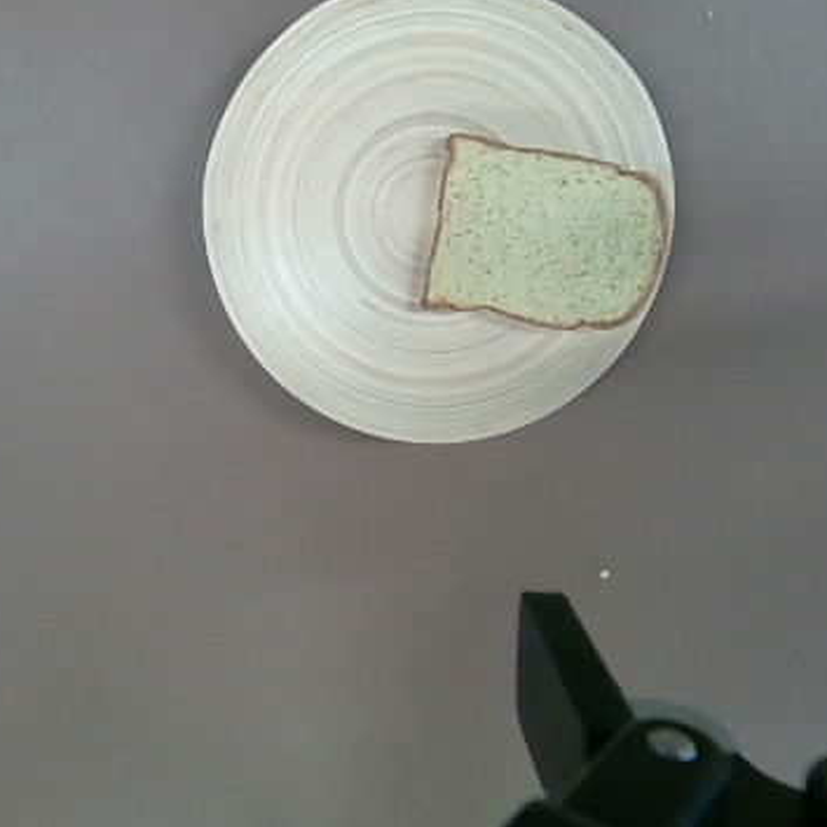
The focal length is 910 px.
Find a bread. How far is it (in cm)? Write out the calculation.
Position in the image: (551, 240)
Edges: (440, 220), (664, 256)
Apparent span = sqrt((664 - 440)**2 + (256 - 220)**2) = 227 px
True span ~ 14.2 cm
Distance from the camera = focal length * true span / apparent span = 910 * 14.2 / 227 = 56.9 cm
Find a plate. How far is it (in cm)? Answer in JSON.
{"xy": [329, 151], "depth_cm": 60.9}
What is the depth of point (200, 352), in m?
0.648
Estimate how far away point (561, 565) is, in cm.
65.5
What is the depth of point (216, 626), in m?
0.670
